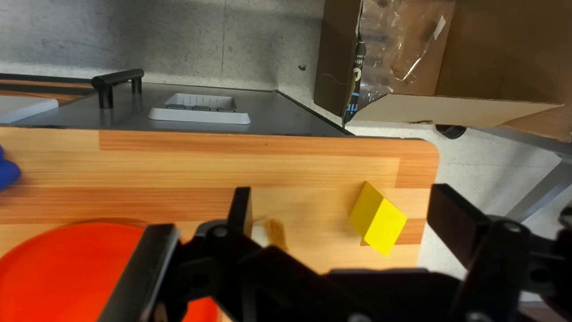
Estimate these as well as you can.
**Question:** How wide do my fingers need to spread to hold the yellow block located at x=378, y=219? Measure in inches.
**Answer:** Around 1.4 in across.

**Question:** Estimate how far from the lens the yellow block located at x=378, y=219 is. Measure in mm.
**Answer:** Roughly 250 mm from the viewpoint.

